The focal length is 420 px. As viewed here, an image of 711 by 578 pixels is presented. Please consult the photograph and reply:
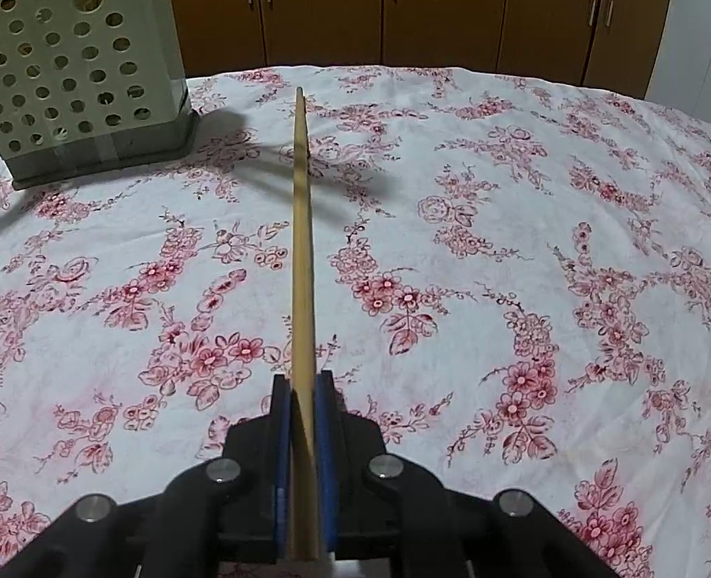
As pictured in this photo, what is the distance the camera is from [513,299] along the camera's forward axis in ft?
0.520

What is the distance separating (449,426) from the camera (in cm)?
12.5

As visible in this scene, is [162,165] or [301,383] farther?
[162,165]

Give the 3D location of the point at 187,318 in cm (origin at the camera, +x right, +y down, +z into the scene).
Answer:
(-6.1, 1.1, 14.5)

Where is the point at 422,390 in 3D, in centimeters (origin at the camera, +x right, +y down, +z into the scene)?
(2.2, 3.2, 13.3)

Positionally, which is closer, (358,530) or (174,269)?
(358,530)

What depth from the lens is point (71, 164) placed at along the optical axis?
19.9 cm

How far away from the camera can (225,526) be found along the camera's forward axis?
6.1 centimetres

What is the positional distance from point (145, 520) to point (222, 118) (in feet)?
0.789

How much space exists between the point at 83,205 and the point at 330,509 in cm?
20.3

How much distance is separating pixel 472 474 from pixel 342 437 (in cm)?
5.3

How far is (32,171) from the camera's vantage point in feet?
0.643

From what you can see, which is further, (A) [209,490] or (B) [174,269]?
(B) [174,269]

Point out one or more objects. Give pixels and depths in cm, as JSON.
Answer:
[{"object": "holder", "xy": [65, 58], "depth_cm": 15.0}]

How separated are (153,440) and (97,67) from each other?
0.178 metres

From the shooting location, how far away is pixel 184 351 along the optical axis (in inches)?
5.37

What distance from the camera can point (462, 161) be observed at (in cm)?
22.0

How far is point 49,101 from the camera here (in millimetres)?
165
